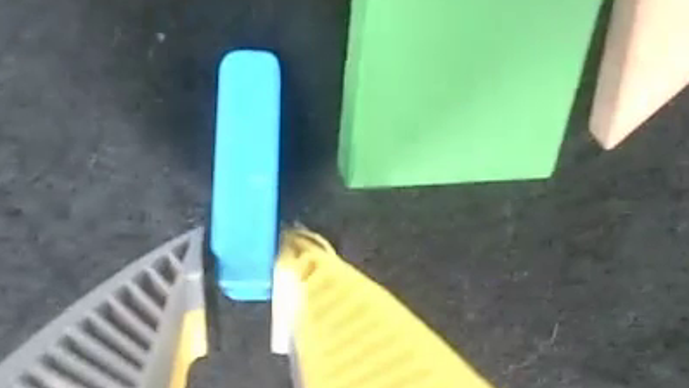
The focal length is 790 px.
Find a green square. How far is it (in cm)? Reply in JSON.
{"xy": [466, 52], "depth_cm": 11.6}
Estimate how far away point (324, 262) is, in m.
0.120
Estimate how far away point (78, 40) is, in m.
0.113
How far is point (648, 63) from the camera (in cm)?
12.2
